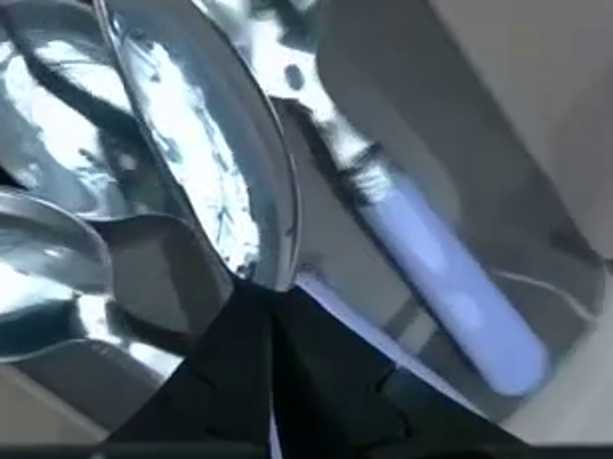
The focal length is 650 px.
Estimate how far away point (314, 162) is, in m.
0.138
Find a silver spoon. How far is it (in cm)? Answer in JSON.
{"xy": [188, 134], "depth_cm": 9.0}
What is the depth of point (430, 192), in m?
0.159
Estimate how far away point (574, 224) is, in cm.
18.3
